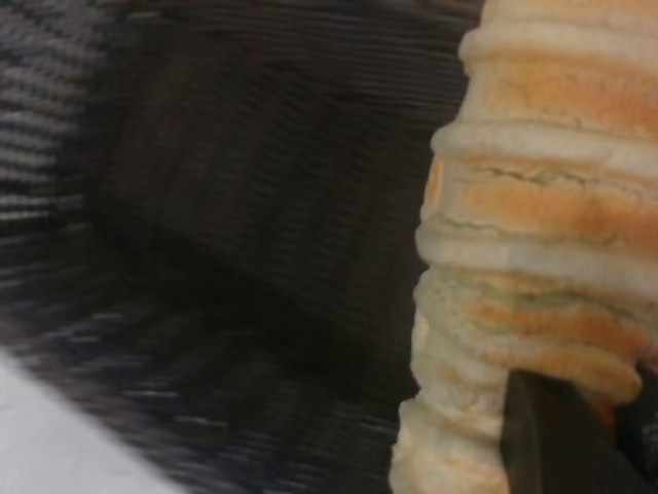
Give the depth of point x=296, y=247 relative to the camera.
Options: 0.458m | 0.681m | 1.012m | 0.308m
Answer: 0.308m
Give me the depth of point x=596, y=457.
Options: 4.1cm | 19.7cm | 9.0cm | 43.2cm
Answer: 9.0cm
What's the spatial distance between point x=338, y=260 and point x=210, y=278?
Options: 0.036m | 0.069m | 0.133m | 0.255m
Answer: 0.069m
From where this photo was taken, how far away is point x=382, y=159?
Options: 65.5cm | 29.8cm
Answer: 29.8cm
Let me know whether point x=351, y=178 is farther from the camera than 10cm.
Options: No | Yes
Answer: Yes
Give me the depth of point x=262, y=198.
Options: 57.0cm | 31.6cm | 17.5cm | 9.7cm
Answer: 31.6cm
